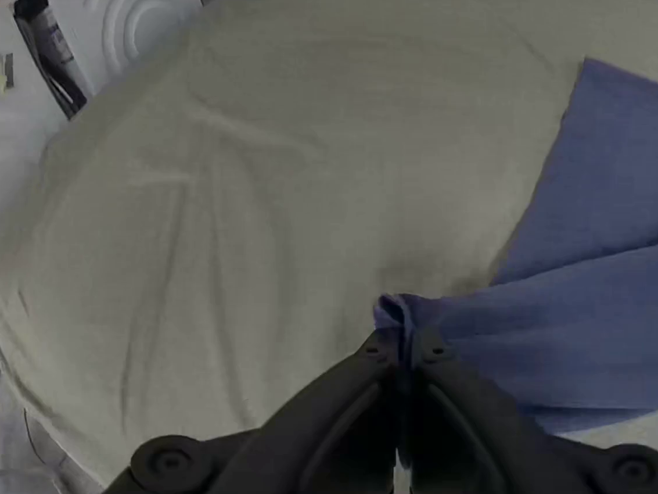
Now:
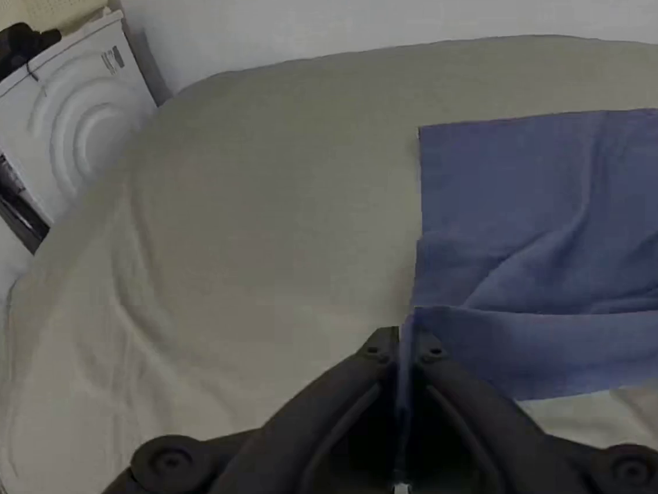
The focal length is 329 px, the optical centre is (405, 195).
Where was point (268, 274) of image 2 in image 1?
[361, 71]
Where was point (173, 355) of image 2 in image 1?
[265, 124]
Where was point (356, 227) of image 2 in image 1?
[434, 49]
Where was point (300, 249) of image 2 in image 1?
[387, 58]
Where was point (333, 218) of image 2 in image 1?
[413, 45]
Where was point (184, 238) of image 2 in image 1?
[270, 60]
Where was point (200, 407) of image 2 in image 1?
[294, 152]
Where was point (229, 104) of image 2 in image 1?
out of view
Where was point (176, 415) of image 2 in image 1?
[265, 163]
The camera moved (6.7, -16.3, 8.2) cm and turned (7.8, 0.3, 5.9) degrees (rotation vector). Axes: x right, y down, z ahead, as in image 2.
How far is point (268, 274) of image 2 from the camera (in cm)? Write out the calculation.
Match in image 1: (361, 71)
Lens distortion: too large to triangulate
Depth ≈ 29.5 cm
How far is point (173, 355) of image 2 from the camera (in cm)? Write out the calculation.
Match in image 1: (265, 124)
Lens distortion: too large to triangulate
Depth ≈ 23.3 cm
